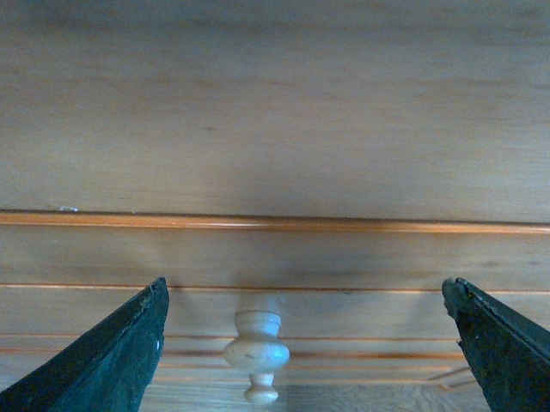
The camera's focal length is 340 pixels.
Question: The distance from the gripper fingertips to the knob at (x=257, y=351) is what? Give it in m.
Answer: 0.037

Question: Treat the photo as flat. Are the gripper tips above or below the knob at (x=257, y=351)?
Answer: above

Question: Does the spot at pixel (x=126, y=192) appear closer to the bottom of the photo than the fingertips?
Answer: no

